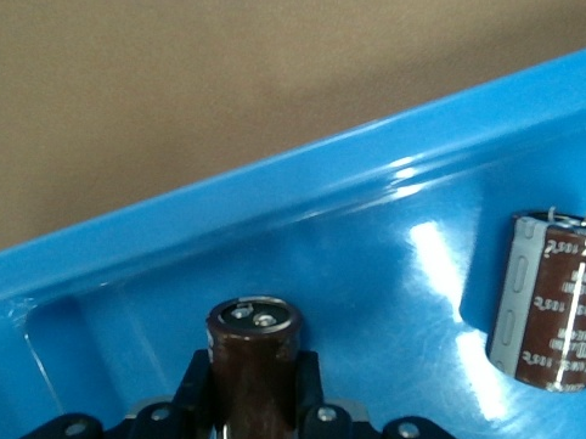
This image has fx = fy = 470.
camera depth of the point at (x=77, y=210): 6.3 inches
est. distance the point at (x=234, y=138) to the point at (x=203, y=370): 2.9 inches
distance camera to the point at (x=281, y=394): 5.5 inches
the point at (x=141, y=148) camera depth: 6.0 inches
